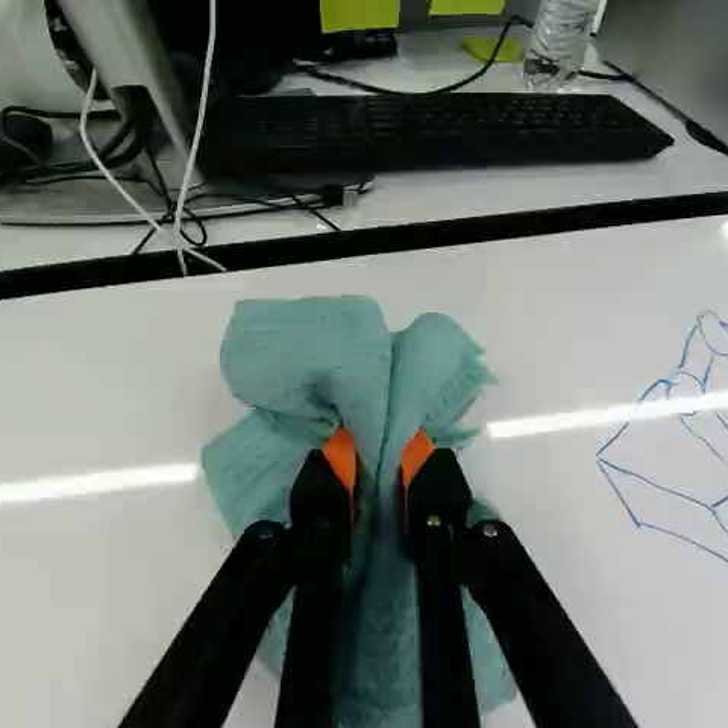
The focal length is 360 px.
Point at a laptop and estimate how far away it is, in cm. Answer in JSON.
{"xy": [721, 69], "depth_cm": 34.9}
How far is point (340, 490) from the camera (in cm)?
12.3
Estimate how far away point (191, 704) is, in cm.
8.1
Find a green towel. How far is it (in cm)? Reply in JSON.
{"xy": [313, 357], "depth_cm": 17.0}
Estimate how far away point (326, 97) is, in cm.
37.3
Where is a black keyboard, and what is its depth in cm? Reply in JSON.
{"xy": [442, 132], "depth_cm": 33.2}
